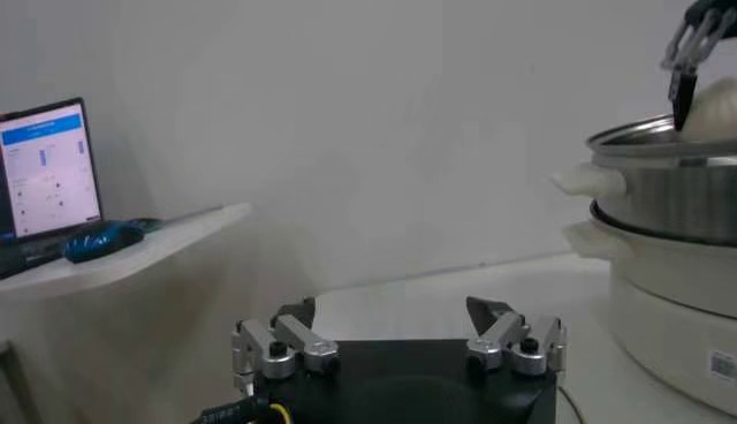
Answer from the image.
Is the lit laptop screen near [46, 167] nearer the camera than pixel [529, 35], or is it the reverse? pixel [529, 35]
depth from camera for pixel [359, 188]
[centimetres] 71 cm
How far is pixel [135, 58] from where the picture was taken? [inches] 29 in
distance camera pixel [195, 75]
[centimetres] 72 cm
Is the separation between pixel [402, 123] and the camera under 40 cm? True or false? false
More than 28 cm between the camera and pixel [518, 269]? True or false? true
